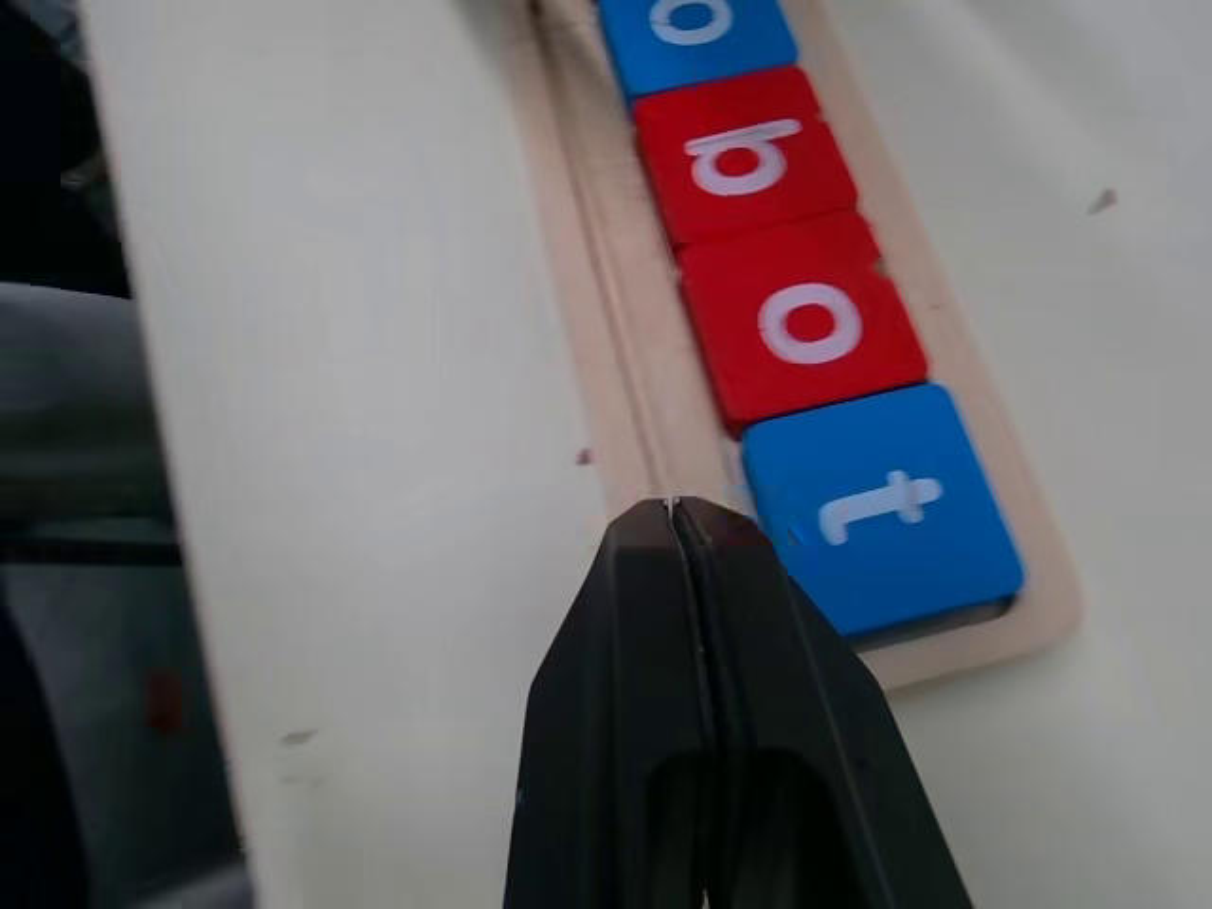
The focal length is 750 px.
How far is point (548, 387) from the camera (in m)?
0.134
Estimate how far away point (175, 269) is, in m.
0.153
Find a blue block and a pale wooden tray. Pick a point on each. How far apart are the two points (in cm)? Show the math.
Blue block: pixel (877, 510), depth ~ 10.2 cm
Pale wooden tray: pixel (663, 444), depth ~ 11.7 cm
Gap in the image plane ~ 2.9 cm
Depth gap = 11.7 - 10.2 = 1.5 cm
Total distance = sqrt(gap in the image plane**2 + depth gap**2) = sqrt(2.9**2 + 1.5**2) = 3.3 cm
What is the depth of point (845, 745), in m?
0.060
